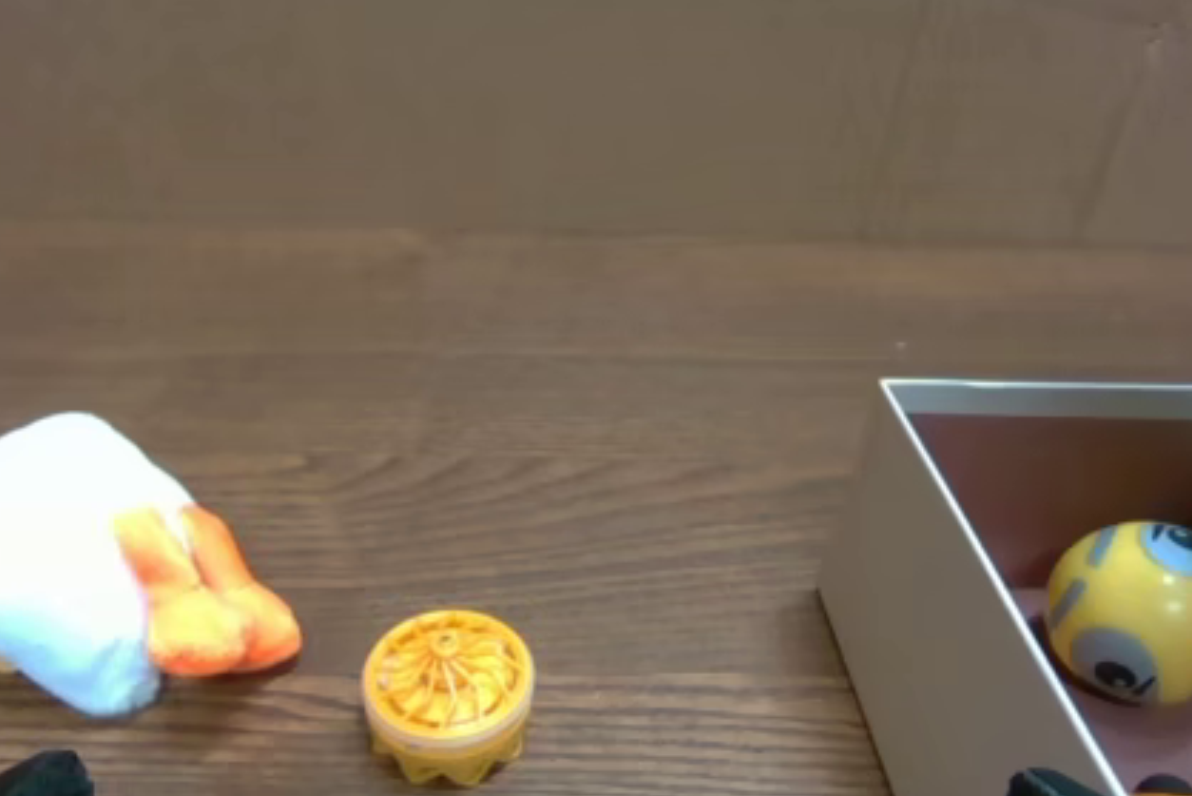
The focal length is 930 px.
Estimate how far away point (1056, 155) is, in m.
0.581
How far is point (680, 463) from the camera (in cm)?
40.6
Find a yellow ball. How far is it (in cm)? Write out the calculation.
Location: (1153, 600)
Endpoints: (1152, 523), (1152, 703)
Size in the image = 703 - 523 = 180 px
Real size ~ 5.6 cm
Depth = focal length * real size / size in the image = 930 * 5.6 / 180 = 28.9 cm
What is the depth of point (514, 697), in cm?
27.2
